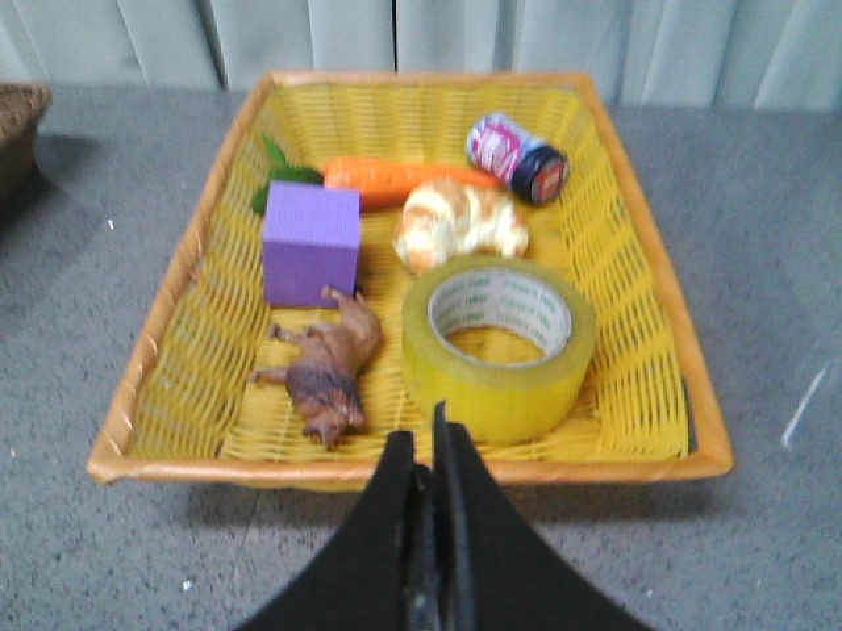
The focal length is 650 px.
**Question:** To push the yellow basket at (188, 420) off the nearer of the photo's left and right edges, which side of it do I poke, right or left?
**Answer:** Right

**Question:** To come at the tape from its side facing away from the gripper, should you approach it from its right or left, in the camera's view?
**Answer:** Right

